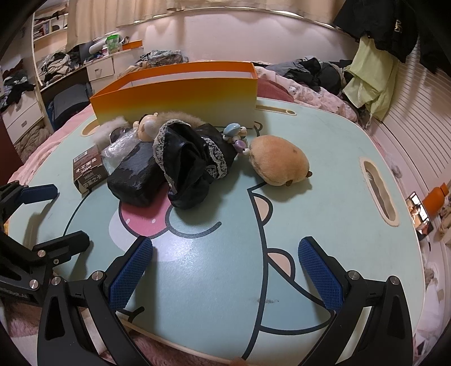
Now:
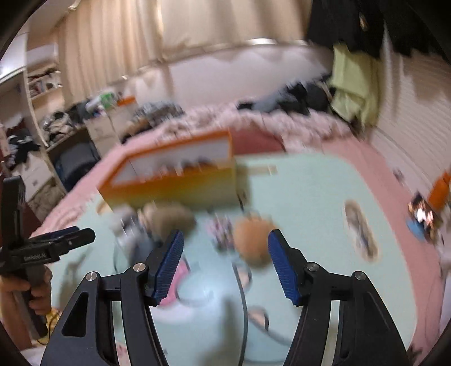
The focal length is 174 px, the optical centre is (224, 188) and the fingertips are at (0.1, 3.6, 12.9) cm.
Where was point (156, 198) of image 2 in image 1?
[158, 109]
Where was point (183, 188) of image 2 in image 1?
[194, 99]
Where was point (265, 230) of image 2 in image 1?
[294, 148]
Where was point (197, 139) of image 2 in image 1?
[214, 64]
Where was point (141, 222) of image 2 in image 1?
[137, 132]
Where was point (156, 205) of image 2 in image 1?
[159, 112]
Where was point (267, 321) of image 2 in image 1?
[294, 269]
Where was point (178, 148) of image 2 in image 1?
[190, 71]
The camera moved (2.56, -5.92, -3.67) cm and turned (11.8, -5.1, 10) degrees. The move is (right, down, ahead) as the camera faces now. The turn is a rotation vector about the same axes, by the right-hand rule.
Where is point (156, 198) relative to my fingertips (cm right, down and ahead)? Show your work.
In image 1: (158, 109)
Lens distortion: too large to triangulate
Depth ≈ 24.5 cm
Right of the camera ≈ -10.2 cm
Down from the camera ≈ 1.5 cm
From the fingertips = (right, down, depth) − fingertips = (-10.2, 1.5, 24.5) − (0.1, 3.6, 12.9) = (-10.3, -2.1, 11.6) cm
Is that point where the fingertips would close? no
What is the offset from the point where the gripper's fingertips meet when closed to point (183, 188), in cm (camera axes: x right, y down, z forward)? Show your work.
In image 1: (194, 99)
Lens distortion: too large to triangulate
Depth ≈ 23.0 cm
Right of the camera = (x − centre x) × depth ÷ focal length = (183 − 224) × 23.0 ÷ 174 = -5.4 cm
Down from the camera = (y − centre y) × depth ÷ focal length = (188 − 188) × 23.0 ÷ 174 = 0.0 cm
From the fingertips = (right, down, depth) − fingertips = (-5.4, 0.0, 23.0) − (0.1, 3.6, 12.9) = (-5.5, -3.6, 10.1) cm
Is that point where the fingertips would close? no
